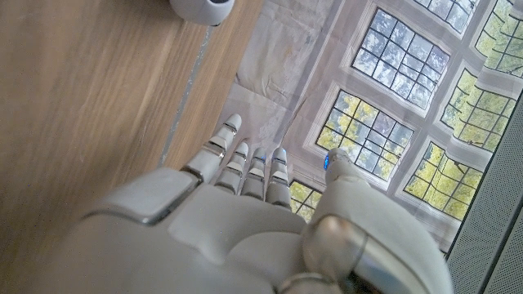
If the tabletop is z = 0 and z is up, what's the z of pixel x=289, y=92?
Approximately 0.159 meters.
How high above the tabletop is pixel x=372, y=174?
Approximately 0.492 meters.
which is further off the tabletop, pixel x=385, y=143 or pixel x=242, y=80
Pixel x=385, y=143.
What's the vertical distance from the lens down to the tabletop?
Approximately 0.122 meters.
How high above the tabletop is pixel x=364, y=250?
Approximately 0.159 meters.
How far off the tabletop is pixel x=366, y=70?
Approximately 0.341 meters.
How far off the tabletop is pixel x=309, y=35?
Approximately 0.152 meters.
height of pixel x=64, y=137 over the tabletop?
Approximately 0.000 meters.
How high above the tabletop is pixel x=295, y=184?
Approximately 0.279 meters.
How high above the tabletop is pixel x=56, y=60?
Approximately 0.000 meters.
